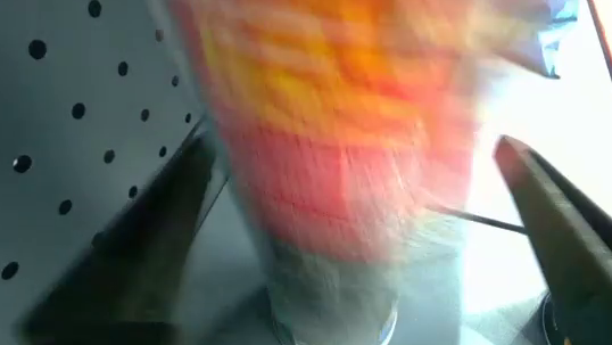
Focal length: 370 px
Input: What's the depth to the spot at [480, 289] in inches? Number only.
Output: 7.7
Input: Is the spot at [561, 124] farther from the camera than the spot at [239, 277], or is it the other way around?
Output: spot at [561, 124]
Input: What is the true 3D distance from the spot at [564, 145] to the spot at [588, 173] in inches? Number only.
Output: 1.1
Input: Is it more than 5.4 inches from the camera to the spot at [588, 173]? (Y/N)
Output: Y.
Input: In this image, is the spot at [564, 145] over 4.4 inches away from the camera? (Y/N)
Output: Y.
